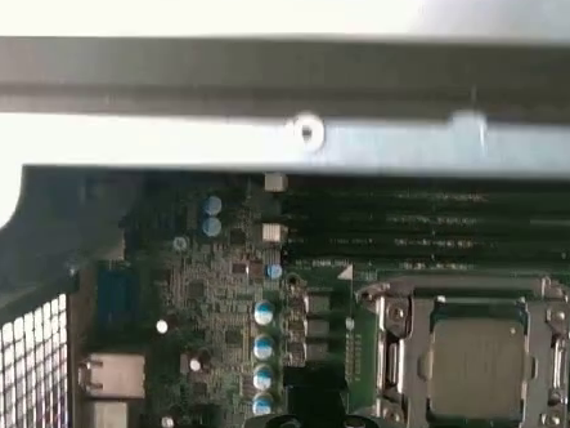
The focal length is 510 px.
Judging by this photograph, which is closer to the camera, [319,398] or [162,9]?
[319,398]

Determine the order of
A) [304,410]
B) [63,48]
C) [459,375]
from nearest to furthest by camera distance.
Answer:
[63,48], [304,410], [459,375]

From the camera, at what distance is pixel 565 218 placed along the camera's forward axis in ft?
0.728

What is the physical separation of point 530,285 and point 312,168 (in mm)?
188

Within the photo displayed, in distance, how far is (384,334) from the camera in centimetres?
22.5

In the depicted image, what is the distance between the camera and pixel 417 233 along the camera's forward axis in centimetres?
22.5

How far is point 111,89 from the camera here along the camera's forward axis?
0.072 metres

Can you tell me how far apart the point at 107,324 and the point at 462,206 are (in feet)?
0.534

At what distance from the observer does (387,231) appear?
226 millimetres

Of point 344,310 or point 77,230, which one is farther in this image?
point 344,310

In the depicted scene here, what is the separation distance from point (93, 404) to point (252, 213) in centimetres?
10.0

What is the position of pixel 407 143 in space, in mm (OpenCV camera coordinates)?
(18, -10, 73)

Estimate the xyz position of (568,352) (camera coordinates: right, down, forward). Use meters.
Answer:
(0.125, 0.061, 0.225)

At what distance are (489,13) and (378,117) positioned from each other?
0.208 metres

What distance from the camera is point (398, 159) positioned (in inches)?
2.90

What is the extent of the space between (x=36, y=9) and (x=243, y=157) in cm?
21.5

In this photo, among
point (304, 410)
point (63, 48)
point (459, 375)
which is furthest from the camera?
point (459, 375)

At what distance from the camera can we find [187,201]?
0.742ft

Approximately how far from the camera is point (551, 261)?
224 mm

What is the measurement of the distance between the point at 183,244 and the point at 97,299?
0.140 ft

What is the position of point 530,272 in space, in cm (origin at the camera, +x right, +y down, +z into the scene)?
(10.9, 2.6, 22.5)

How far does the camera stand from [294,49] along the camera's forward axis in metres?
0.071

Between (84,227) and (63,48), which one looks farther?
(84,227)
